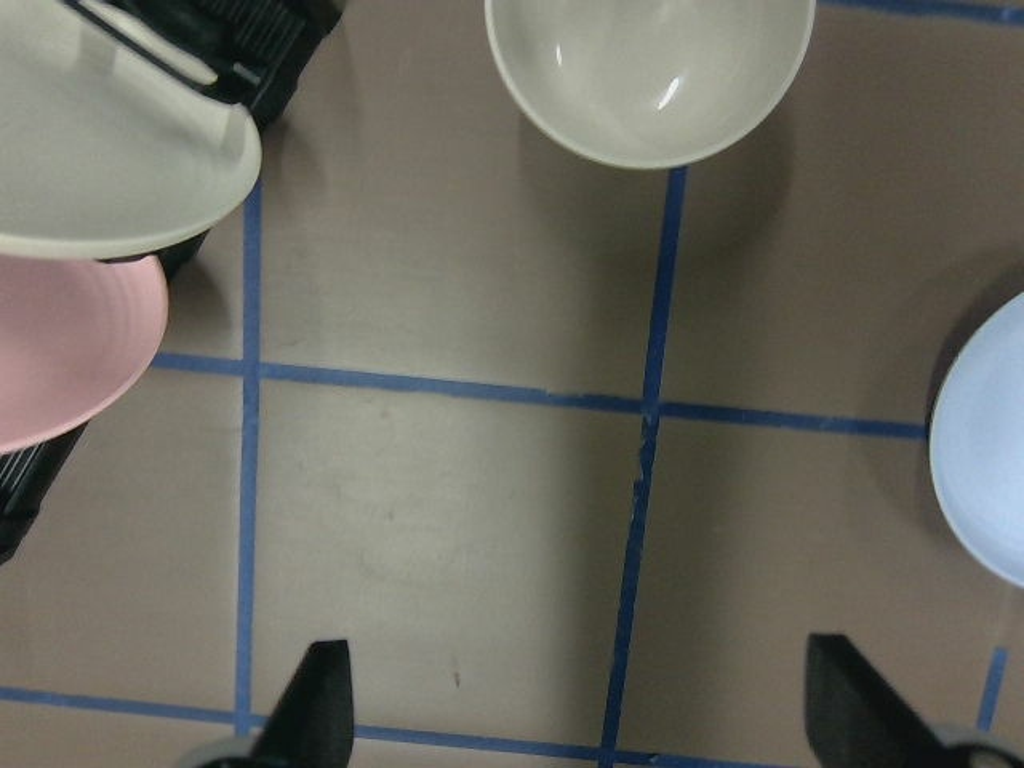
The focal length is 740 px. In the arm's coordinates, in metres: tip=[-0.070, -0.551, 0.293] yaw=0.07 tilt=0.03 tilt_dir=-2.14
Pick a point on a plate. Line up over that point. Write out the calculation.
Plate: pixel (84, 324)
Going straight down, the gripper lands at: (549, 415)
Offset right in the image: about -0.245 m
Offset up in the image: about 0.062 m
Image right, in the arm's axes = (cos(yaw), sin(yaw)) = (cos(0.07), sin(0.07)) = (0.998, 0.070)
Image up, in the arm's axes = (-sin(yaw), cos(yaw)) = (-0.070, 0.998)
Move = offset right * image right + offset up * image up = -0.245 * (0.998, 0.070) + 0.062 * (-0.070, 0.998) = (-0.249, 0.045) m
New position = tip + move = (-0.070, -0.551) + (-0.249, 0.045) = (-0.319, -0.506) m
Distance to move = sqrt((-0.249)^2 + 0.045^2) = 0.253 m
Lined up already (within 0.02 m)? 0.253 >= 0.02, so no
